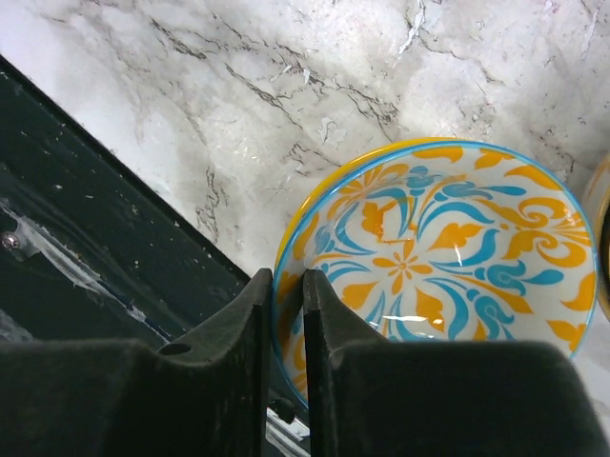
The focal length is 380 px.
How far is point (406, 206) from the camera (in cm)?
16.3
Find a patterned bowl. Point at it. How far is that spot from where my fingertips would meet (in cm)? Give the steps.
Where the fingertips would meet: at (289, 276), depth ~ 14.9 cm
Patterned bowl: at (445, 240), depth ~ 16.8 cm
Ahead = object depth - fingertip depth = 16.8 - 14.9 = 1.9 cm
Right of the fingertips ~ 6.9 cm
Down from the fingertips ~ -1.4 cm
Straight-line distance = sqrt(ahead**2 + right**2 + down**2) = sqrt(1.9**2 + 6.9**2 + (-1.4)**2) = 7.3 cm
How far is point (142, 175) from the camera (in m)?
0.199
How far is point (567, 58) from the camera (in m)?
0.167
